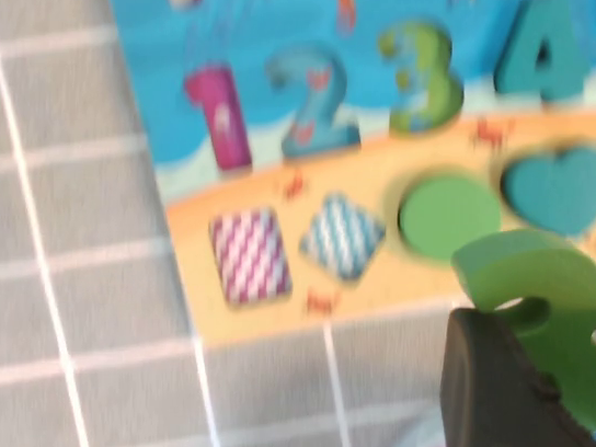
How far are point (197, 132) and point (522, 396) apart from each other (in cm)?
16.9

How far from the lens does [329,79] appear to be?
228mm

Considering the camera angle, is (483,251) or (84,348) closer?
(483,251)

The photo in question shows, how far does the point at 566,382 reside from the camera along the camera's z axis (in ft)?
0.383

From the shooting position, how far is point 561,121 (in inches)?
8.95

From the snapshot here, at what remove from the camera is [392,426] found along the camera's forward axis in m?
0.245

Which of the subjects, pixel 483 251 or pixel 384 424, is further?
pixel 384 424

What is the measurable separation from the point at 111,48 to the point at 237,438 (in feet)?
0.479

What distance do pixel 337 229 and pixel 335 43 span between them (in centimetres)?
6.4

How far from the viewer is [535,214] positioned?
225mm

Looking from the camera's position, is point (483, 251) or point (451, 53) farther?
point (451, 53)

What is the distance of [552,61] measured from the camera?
22.0cm

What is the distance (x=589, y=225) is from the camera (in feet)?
0.741

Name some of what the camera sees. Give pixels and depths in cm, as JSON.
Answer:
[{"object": "grey checked tablecloth", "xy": [58, 268], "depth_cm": 24.1}, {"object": "green round disc", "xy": [446, 215], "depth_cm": 22.5}]

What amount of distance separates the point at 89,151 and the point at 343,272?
0.099 m

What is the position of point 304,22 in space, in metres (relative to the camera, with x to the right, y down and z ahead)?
(0.002, -0.068, 0.226)

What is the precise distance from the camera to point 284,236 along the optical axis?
0.234 m

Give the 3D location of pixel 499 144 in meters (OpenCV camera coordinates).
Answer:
(0.069, -0.027, 0.228)
